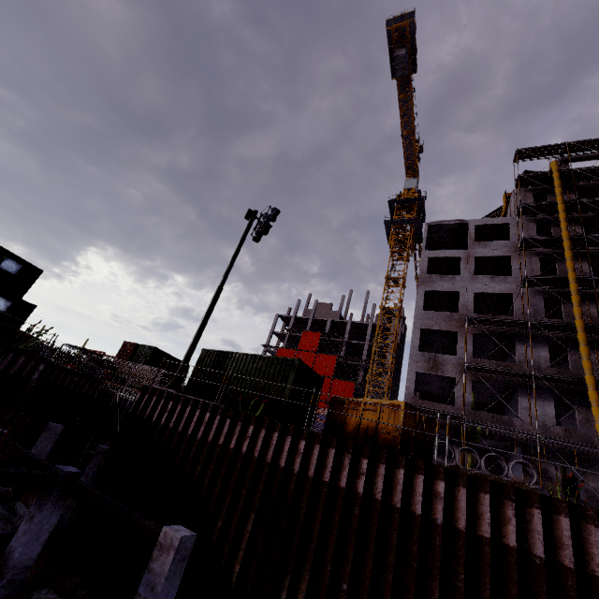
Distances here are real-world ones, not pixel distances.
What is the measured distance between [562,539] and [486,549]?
5.19 ft

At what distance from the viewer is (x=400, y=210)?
168ft

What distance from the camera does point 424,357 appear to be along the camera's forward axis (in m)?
25.0

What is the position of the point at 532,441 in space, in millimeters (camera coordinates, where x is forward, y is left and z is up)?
(19578, -15204, -9269)

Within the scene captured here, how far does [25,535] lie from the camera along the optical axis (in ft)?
28.2

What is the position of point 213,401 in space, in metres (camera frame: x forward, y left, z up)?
(13.42, 3.84, -4.55)

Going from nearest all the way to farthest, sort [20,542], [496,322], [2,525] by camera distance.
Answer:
[20,542]
[2,525]
[496,322]

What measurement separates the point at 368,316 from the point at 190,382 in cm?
5859

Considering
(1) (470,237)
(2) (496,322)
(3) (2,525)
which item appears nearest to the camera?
(3) (2,525)

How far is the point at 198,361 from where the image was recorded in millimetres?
15273

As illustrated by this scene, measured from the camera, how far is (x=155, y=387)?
1339 centimetres

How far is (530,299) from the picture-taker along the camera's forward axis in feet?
80.2

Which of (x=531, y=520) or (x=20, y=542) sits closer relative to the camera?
(x=531, y=520)

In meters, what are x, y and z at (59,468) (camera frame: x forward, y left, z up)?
(9.44, 7.56, -5.32)

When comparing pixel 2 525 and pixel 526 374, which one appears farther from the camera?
pixel 526 374

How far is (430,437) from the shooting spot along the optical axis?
405 inches

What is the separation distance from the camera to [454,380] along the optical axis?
25344 millimetres

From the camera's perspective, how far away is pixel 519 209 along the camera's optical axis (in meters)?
27.8

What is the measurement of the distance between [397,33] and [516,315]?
36.9 m

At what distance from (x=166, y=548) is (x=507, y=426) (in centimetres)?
2235

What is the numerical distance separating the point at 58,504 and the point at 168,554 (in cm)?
488

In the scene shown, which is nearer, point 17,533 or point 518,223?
point 17,533

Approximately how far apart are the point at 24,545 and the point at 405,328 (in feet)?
225
